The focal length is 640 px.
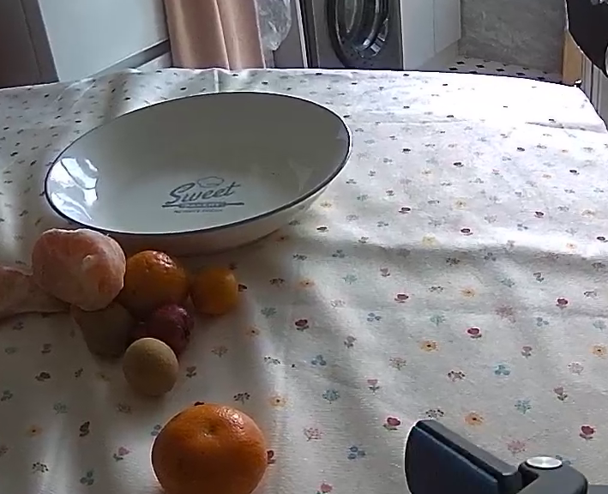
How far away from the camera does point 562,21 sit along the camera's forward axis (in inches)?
98.07

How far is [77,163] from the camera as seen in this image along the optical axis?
0.439 metres

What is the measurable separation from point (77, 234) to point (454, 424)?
0.210m

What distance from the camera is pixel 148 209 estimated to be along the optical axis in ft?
1.401

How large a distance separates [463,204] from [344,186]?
0.085 m

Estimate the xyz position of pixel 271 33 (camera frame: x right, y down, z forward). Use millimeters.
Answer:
(-75, -575, 1664)

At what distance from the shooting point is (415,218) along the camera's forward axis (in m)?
0.402

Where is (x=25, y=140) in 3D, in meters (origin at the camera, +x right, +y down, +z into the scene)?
(-0.266, -0.106, 0.570)

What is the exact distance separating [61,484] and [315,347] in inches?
5.45

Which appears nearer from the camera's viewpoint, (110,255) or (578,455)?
(578,455)

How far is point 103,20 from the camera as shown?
1.215m

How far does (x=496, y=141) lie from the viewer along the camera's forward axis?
1.585 feet

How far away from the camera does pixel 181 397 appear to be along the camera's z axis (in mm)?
290

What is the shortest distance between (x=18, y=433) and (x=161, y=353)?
79mm

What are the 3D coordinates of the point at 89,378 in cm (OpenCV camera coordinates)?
(-10.5, 6.6, 30.0)

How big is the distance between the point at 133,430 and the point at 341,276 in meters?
0.147

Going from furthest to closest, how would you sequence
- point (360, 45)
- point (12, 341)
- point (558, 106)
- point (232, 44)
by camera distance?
point (360, 45)
point (232, 44)
point (558, 106)
point (12, 341)

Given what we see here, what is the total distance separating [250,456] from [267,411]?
5.3cm

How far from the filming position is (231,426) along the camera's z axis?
0.232 metres

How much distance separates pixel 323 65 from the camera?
6.306 ft

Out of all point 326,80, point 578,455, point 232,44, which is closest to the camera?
point 578,455

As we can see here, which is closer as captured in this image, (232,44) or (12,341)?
(12,341)

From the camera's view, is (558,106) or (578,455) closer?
(578,455)
